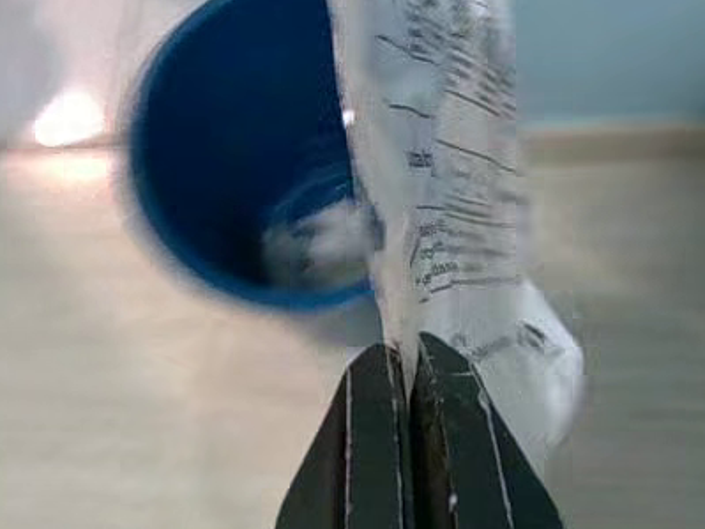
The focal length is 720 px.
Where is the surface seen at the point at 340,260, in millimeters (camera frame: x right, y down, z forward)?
(-13, -4, 772)

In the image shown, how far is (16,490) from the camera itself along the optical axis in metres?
0.808

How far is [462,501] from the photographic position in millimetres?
70

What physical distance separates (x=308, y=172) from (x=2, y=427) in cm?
46.5

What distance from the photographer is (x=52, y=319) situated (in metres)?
0.858

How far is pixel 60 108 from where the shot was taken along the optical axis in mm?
941

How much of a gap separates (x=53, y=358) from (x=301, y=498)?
850mm

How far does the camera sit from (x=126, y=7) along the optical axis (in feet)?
3.186

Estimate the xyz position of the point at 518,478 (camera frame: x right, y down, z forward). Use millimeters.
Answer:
(17, 22, 74)

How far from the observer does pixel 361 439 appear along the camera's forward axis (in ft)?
0.254

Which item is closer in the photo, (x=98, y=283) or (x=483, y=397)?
(x=483, y=397)

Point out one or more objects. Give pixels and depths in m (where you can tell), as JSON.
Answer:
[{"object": "crumpled white scrap", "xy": [320, 243], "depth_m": 0.779}, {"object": "bin", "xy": [230, 167]}, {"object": "long white printed plastic wrapper", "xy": [440, 131]}]

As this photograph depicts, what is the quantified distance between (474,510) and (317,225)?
72.0 centimetres

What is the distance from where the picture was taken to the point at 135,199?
52.7 cm

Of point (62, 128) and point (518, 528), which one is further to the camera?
point (62, 128)

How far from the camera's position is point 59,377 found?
2.746 ft
